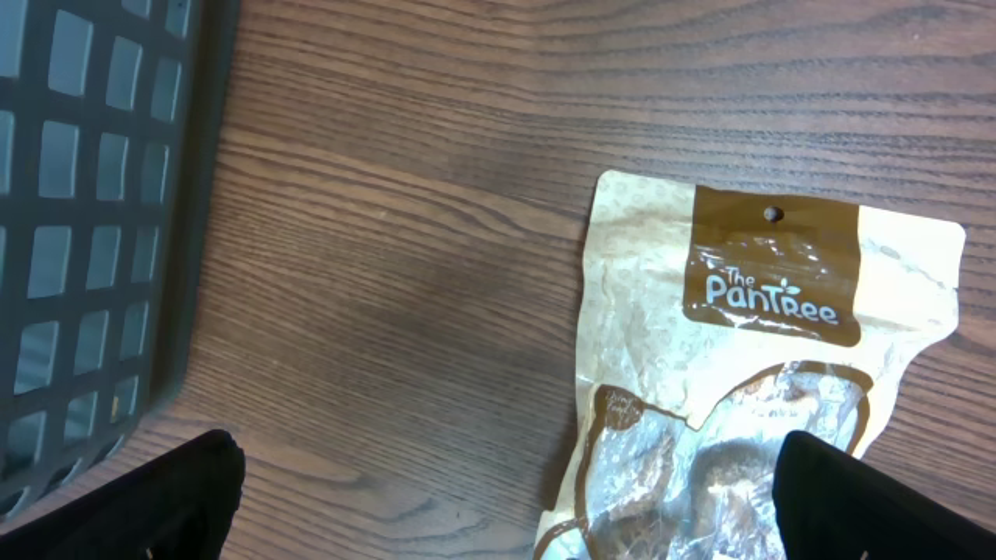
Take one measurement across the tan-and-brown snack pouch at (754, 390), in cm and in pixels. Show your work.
True size: about 13.6 cm
Edges: (577, 361), (889, 413)
Size in the image = sqrt((889 - 577)^2 + (413 - 361)^2) = 316 px
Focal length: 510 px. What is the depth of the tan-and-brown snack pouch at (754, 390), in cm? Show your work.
Distance from the camera = focal length * true size / size in the image = 510 * 13.6 / 316 = 21.9 cm
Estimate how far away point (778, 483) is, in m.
0.09
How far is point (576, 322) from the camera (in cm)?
24.7
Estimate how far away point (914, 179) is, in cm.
21.6
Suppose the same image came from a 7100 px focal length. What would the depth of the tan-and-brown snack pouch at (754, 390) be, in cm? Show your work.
Distance from the camera = focal length * true size / size in the image = 7100 * 13.6 / 316 = 305.6 cm
